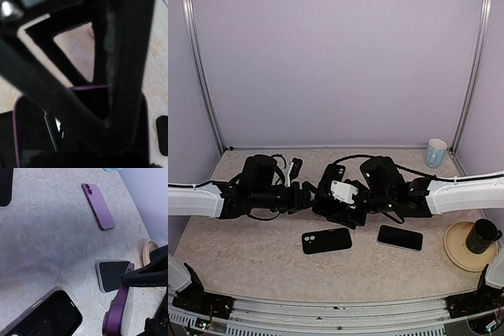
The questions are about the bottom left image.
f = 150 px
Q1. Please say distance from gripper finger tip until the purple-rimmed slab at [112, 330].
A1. 1.7 cm

